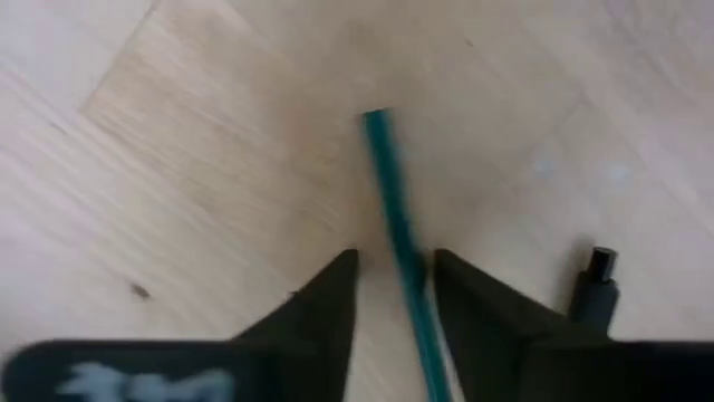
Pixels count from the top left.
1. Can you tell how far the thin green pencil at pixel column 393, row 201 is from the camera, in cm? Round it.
10 centimetres, roughly.
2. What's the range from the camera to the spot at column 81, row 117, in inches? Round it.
Around 3 inches.
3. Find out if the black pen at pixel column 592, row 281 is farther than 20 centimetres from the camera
no
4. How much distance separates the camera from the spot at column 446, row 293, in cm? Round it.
Somewhere near 9 centimetres.
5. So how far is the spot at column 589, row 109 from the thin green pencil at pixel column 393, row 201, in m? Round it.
Best guess: 0.05 metres.
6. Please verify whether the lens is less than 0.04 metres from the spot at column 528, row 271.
no
